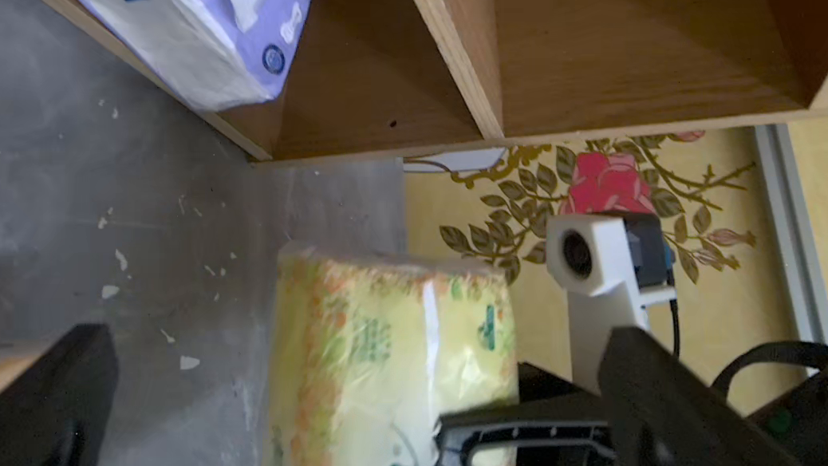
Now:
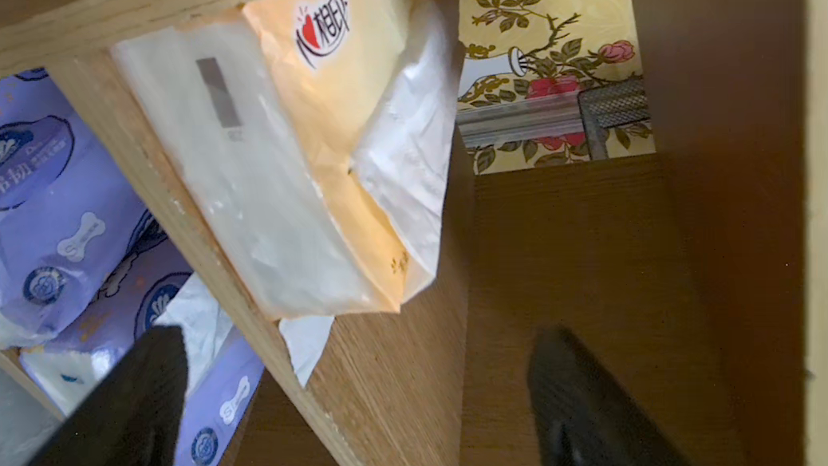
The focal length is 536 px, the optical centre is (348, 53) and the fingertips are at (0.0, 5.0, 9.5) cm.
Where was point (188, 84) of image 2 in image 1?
out of view
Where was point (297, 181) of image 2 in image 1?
out of view
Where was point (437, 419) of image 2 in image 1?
[482, 9]
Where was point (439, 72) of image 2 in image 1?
out of view
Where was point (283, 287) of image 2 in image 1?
out of view
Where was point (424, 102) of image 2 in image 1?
out of view
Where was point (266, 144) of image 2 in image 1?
out of view
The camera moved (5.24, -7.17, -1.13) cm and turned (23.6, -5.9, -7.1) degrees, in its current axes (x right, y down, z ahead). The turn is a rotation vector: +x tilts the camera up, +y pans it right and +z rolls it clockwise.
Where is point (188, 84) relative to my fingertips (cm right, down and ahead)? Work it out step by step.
In image 1: out of view, so can't triangulate
Depth ≈ 13.3 cm
Right of the camera = (x - centre x) * depth / focal length = (188 - 348) * 13.3 / 536 = -4.0 cm
Down from the camera = (y - centre y) * depth / focal length = (84 - 53) * 13.3 / 536 = 0.8 cm
Offset = (right, down, depth) - fingertips = (-4.0, 0.8, 13.3) - (0.0, 5.0, 9.5) = (-4.0, -4.2, 3.8) cm
Between the fingers? no
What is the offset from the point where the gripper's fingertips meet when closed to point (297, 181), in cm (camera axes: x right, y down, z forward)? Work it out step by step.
In image 1: out of view, so can't triangulate
Depth ≈ 13.6 cm
Right of the camera ≈ -1.3 cm
Down from the camera ≈ 3.0 cm
Offset = (right, down, depth) - fingertips = (-1.3, 3.0, 13.6) - (0.0, 5.0, 9.5) = (-1.3, -2.0, 4.1) cm
Between the fingers? no
